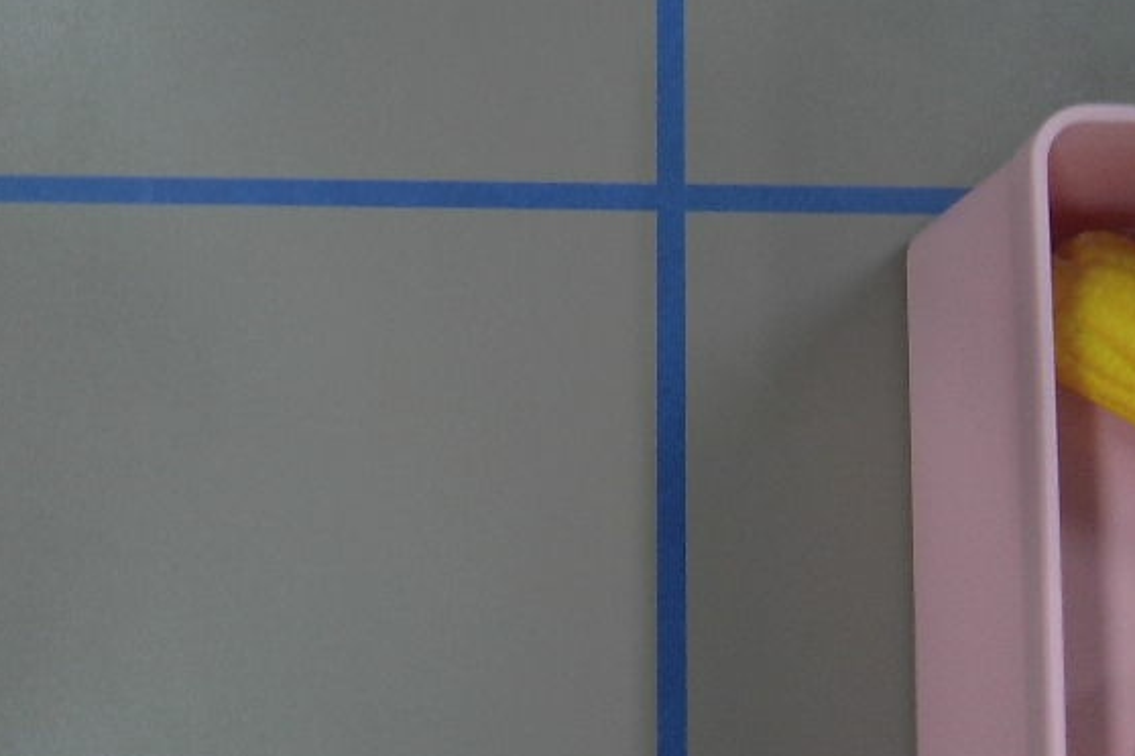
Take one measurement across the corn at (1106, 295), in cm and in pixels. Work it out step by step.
Actual size ≈ 5.6 cm
Endpoints: (1106, 232), (1106, 407)
Size in the image = 407 - 232 = 175 px
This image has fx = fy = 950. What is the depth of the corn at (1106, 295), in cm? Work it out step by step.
Distance from the camera = focal length · actual size / size in the image = 950 · 5.6 / 175 = 30.4 cm
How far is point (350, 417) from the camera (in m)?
0.326
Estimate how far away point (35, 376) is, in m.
0.329
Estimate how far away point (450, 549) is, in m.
0.322
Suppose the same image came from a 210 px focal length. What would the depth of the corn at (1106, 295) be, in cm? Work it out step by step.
Distance from the camera = focal length · actual size / size in the image = 210 · 5.6 / 175 = 6.7 cm
